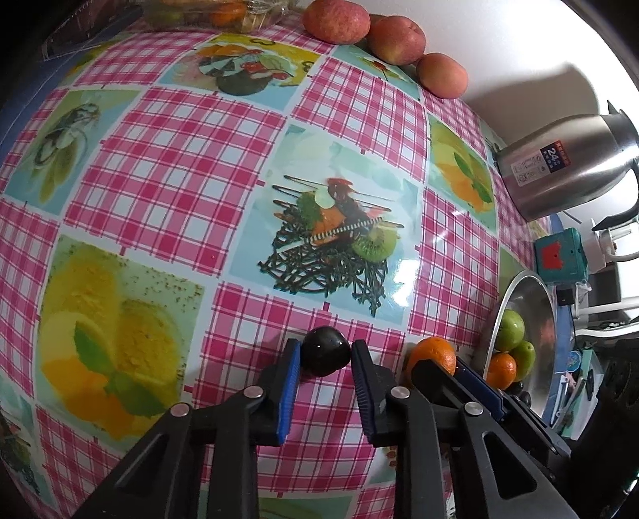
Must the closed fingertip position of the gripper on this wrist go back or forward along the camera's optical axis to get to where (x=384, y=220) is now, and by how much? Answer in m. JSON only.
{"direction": "forward", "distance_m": 0.034}

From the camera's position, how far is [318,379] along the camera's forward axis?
0.437ft

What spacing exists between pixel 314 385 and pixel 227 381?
0.05m

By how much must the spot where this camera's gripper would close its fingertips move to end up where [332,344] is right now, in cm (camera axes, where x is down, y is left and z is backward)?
(-0.3, -0.5, 1.1)

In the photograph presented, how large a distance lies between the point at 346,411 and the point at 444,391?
2.44 inches

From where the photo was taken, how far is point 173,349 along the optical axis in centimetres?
10.7

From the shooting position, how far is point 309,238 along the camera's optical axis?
14.3cm

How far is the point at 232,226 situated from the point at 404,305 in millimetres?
121

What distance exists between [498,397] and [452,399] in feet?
0.17

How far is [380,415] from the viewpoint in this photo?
70 millimetres

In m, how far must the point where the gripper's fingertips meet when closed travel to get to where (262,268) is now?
0.05

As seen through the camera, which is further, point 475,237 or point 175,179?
point 475,237

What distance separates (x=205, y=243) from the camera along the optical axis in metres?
0.12

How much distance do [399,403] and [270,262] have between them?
9.6 cm

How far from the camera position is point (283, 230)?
0.14 metres

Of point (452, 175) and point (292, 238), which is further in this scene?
point (452, 175)

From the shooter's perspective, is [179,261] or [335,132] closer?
[179,261]

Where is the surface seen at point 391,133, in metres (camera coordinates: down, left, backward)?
(-0.129, -0.060, -0.180)

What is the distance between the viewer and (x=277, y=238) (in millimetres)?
136

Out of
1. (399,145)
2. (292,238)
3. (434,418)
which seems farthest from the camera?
(399,145)

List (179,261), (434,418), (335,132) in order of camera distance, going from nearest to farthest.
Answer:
(434,418) < (179,261) < (335,132)

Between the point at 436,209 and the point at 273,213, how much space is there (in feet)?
0.45

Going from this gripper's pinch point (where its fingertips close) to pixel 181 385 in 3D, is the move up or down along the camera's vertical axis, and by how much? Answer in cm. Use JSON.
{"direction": "down", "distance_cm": 2.0}

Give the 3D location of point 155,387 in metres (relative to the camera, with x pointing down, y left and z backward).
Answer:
(0.056, 0.089, -0.099)

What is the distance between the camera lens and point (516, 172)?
0.24m

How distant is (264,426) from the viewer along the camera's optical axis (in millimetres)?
66

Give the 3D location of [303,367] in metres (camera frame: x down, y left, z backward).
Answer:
(0.046, 0.011, -0.124)
